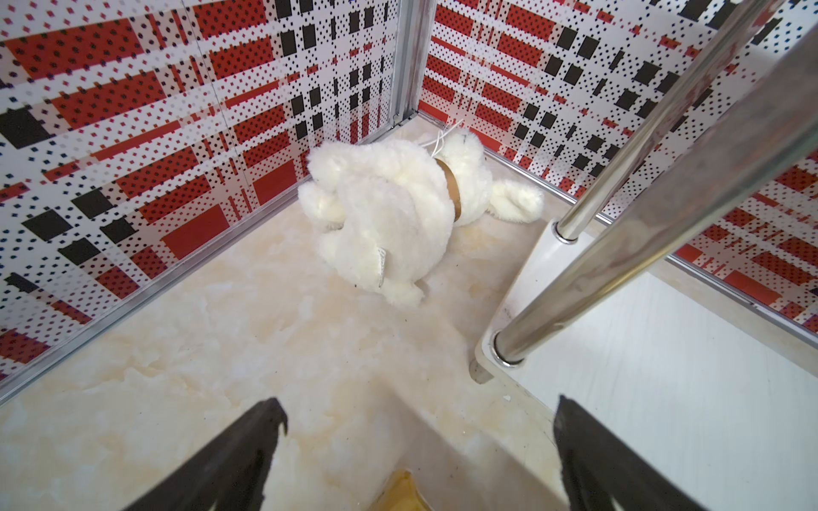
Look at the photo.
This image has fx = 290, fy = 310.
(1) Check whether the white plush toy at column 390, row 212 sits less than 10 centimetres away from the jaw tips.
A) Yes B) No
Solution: B
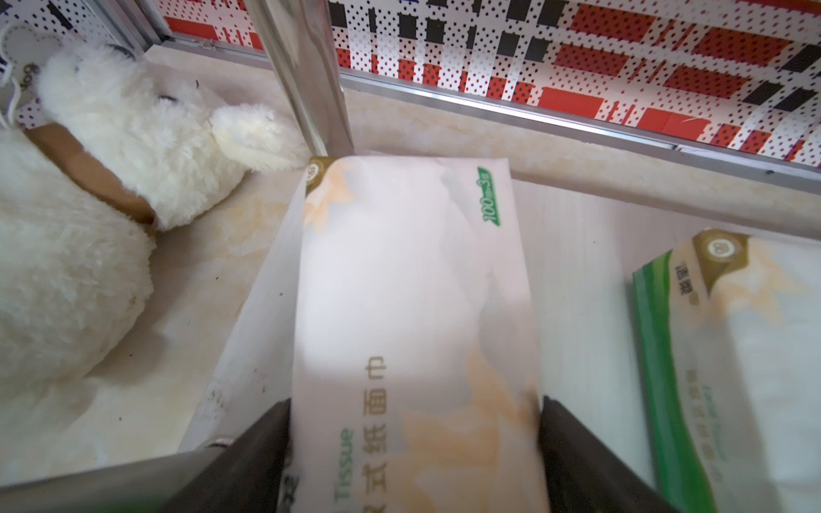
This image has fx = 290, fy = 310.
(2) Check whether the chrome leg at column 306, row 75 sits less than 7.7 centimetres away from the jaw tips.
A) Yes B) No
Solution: B
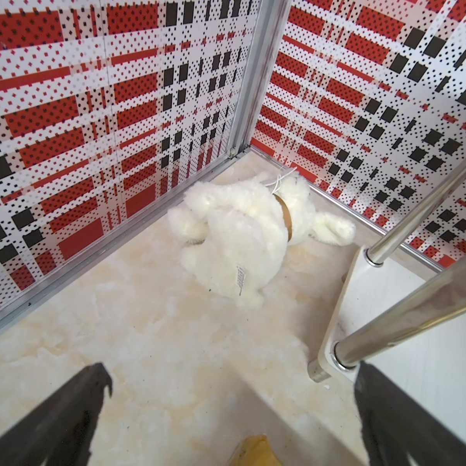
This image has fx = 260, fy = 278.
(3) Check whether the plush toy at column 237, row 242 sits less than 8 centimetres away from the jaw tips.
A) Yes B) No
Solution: B
